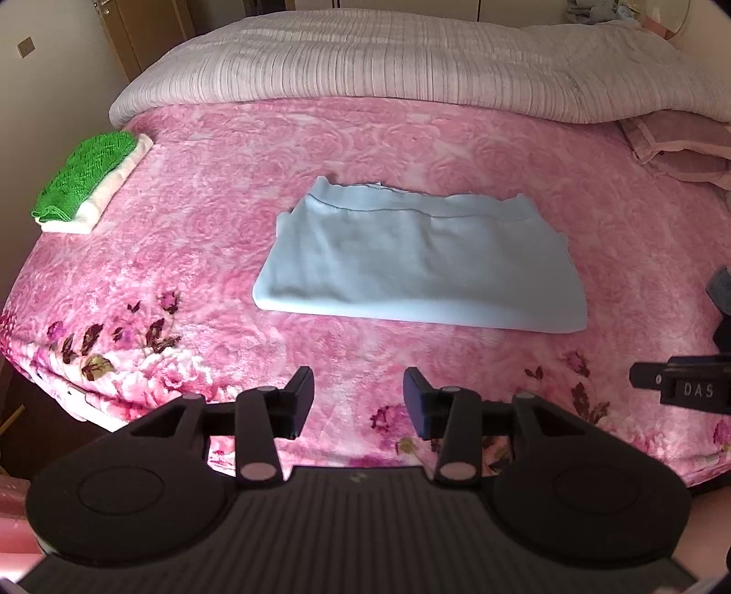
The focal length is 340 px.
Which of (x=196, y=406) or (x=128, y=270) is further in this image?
(x=128, y=270)

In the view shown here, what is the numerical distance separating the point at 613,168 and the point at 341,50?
763 mm

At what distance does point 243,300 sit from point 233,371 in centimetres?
11.2

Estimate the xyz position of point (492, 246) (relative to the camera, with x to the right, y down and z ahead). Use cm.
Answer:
(21.2, -7.0, 50.7)

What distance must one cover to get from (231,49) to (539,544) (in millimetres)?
1118

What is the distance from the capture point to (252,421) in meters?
0.080

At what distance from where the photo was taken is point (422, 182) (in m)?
0.615

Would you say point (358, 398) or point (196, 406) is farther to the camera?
point (358, 398)

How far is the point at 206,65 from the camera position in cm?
75.2

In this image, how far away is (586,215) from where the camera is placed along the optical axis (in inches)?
22.09

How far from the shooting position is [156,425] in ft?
0.247

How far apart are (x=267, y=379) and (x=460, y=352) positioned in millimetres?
258

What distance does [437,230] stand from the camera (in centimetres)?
53.0

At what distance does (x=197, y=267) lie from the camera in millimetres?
528

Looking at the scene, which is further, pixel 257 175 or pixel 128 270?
pixel 257 175

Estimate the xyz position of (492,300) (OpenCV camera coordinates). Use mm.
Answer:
(187, 15, 450)

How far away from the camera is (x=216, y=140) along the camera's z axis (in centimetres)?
73.1
